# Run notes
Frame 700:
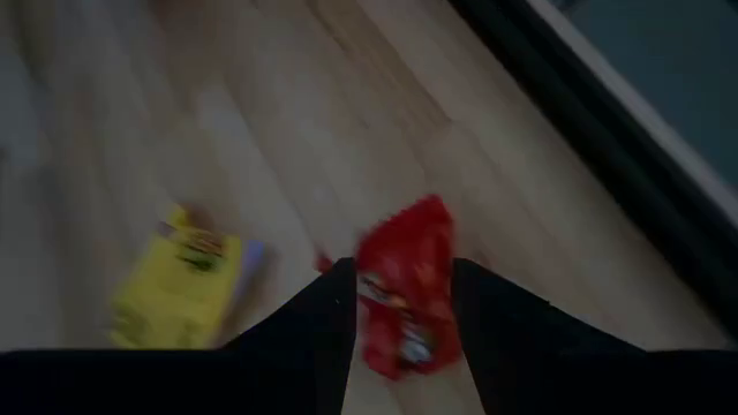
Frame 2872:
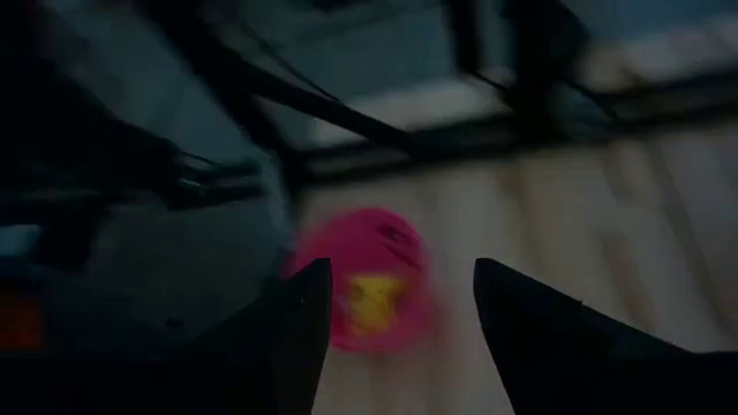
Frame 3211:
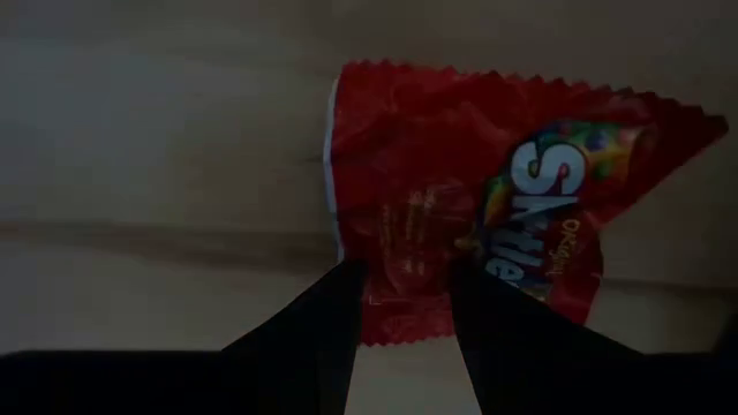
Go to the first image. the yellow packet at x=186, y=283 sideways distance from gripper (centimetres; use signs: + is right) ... -10
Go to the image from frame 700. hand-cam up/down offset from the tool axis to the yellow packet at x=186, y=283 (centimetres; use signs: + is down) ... 4
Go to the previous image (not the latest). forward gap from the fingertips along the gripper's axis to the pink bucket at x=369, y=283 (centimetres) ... 28
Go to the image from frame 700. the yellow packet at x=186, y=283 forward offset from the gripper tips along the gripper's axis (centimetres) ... 6
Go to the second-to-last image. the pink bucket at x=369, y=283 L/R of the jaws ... left
